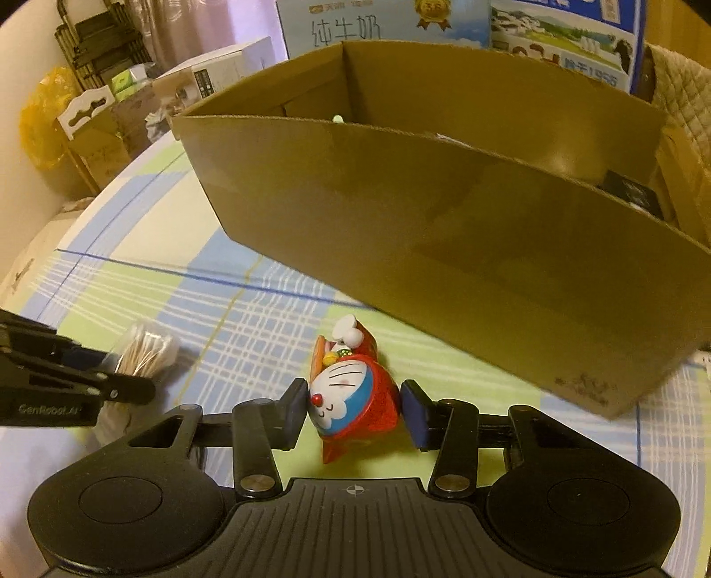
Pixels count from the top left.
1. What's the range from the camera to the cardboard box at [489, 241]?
11.9 centimeters
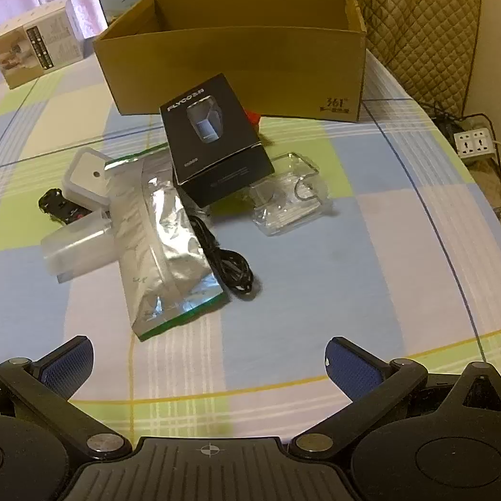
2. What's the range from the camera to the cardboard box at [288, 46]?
34.0 centimeters
